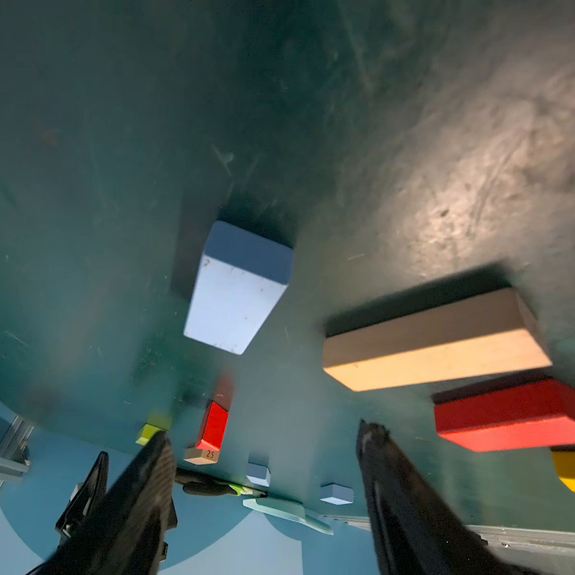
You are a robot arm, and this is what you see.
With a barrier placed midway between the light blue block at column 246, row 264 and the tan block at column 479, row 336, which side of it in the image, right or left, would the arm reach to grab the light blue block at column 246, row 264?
Left.
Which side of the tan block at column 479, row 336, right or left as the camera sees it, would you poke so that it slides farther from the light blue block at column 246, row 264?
Left.
